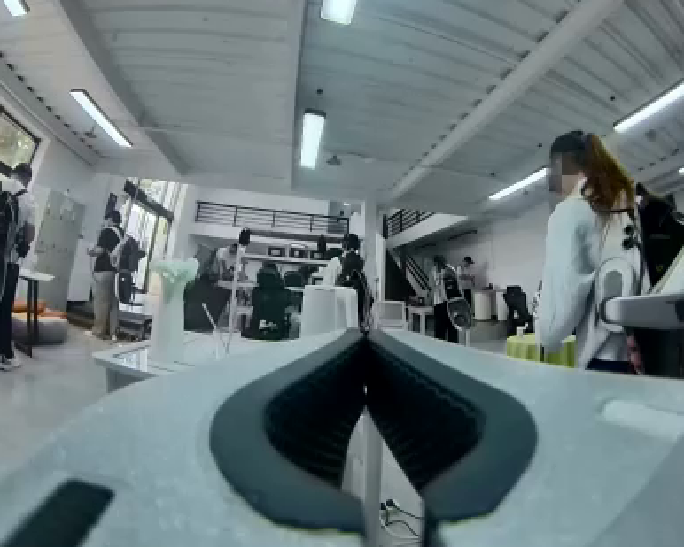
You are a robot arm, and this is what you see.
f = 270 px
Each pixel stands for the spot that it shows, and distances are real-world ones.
From the spot at pixel [525, 52] to the spot at pixel [415, 140] it is 177 cm.
The depth of the spot at pixel [415, 140] is 310 cm.
The distance between the lens and the spot at pixel [314, 206] is 555 cm.
From the lens, the spot at pixel [539, 149] is about 293 cm away.
The distance separating the spot at pixel [419, 255] and the spot at pixel [465, 238] is roughly 124 cm.
